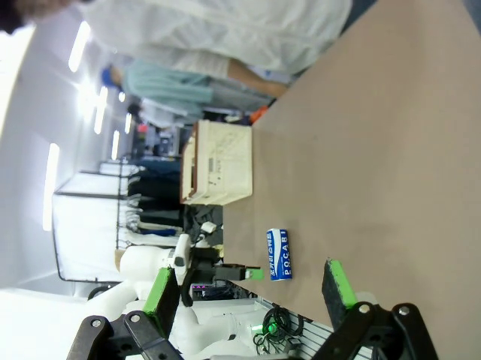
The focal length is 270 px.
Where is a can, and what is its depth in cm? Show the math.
Position in the image: (279, 255)
Endpoints: (276, 229), (281, 280)
Apparent span = √((281 − 276)² + (280 − 229)²) = 51 px
Physical span ≈ 13.0 cm
Depth = focal length × physical span ÷ apparent span = 270 × 13.0 ÷ 51 = 68.8 cm
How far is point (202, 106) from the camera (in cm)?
189.5
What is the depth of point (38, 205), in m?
2.178
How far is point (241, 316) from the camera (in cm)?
102.7
